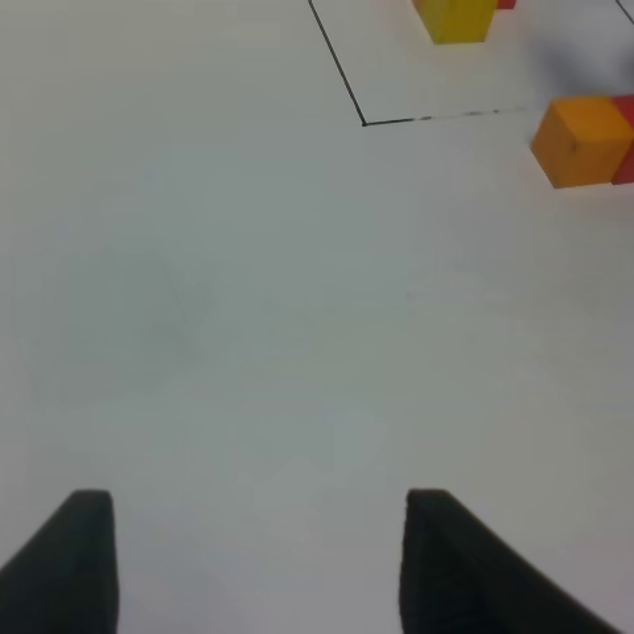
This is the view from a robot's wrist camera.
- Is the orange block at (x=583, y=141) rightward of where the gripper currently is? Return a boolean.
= True
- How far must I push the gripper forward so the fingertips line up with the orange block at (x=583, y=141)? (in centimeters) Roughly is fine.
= 39
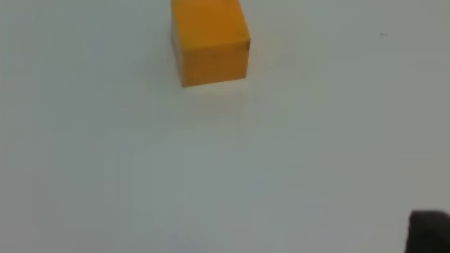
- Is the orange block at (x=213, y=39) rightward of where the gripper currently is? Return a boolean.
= True
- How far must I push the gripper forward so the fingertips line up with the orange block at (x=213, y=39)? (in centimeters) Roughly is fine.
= 27
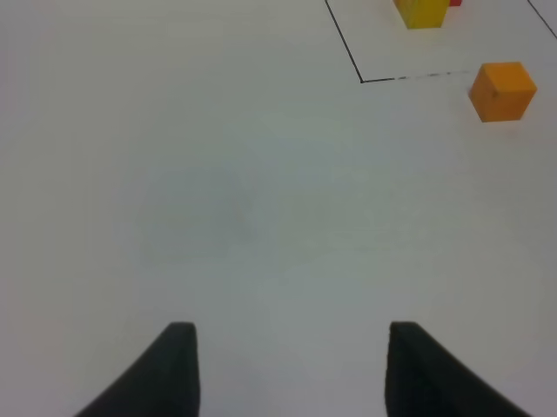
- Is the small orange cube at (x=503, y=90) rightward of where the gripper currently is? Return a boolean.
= True
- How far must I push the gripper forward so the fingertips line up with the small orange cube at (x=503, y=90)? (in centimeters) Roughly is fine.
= 39
